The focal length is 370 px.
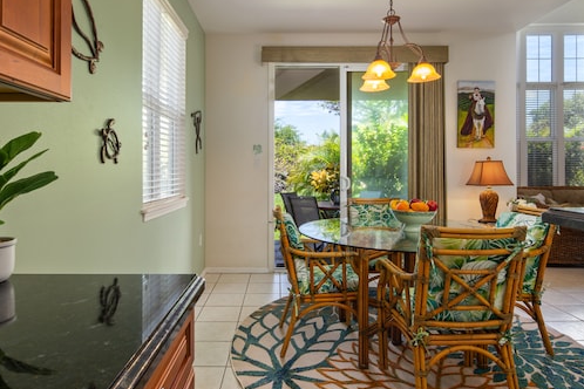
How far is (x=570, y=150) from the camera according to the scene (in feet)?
17.3

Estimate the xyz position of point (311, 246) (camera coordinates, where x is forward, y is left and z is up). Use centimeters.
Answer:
(421, -22, -59)

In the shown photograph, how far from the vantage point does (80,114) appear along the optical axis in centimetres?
166

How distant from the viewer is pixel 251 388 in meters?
1.97

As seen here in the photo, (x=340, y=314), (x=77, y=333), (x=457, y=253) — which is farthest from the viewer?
(x=340, y=314)

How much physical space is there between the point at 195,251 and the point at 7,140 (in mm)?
2750

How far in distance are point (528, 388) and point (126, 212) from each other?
242 cm

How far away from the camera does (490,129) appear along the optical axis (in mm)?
4267

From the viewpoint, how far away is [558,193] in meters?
4.93

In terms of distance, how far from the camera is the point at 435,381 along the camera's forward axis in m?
2.03

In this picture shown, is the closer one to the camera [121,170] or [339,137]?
[121,170]

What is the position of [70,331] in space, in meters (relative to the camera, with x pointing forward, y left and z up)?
(0.72, 0.43, -0.26)

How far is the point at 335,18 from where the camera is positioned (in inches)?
152

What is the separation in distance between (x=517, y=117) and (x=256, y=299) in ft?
14.6

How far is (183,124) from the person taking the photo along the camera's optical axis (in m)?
3.43

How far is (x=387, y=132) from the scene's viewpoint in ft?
14.3

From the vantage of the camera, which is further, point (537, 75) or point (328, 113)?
point (537, 75)

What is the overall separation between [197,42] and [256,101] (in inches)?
34.1

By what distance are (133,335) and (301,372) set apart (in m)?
1.67

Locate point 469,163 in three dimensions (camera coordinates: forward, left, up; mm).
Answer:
(4297, -2079, 363)

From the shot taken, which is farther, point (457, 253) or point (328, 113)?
point (328, 113)

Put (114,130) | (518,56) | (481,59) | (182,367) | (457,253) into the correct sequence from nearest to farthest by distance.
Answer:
1. (182,367)
2. (457,253)
3. (114,130)
4. (481,59)
5. (518,56)

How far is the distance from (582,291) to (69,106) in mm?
4457
